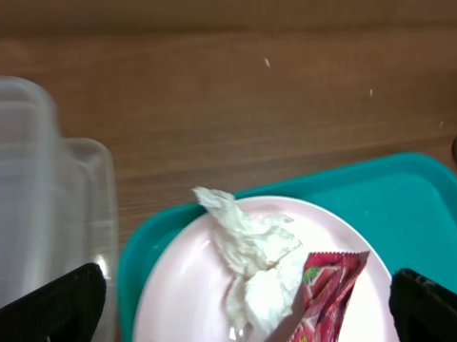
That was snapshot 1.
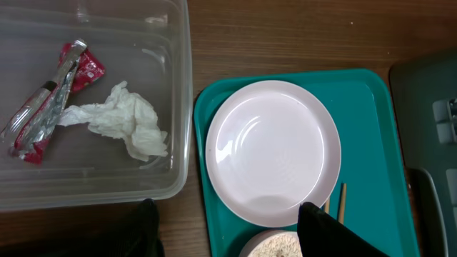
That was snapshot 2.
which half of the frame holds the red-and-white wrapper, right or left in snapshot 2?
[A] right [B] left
B
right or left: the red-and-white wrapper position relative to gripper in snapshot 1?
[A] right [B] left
A
